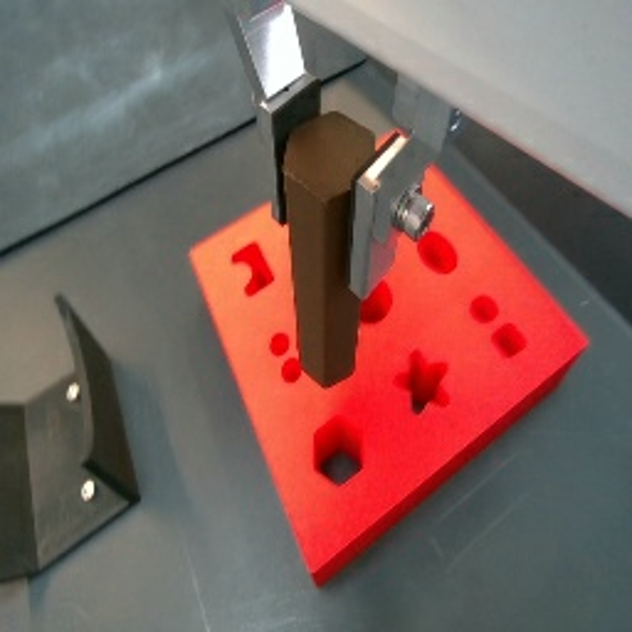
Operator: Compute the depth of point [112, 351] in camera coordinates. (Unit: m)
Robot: 0.366 m
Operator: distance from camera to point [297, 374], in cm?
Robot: 29.7 cm
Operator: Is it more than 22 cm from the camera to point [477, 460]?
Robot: yes
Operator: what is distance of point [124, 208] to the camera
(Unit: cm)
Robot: 45.4 cm
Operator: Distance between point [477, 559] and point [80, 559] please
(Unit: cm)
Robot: 28.9 cm
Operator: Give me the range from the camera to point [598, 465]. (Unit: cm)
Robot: 28.2 cm
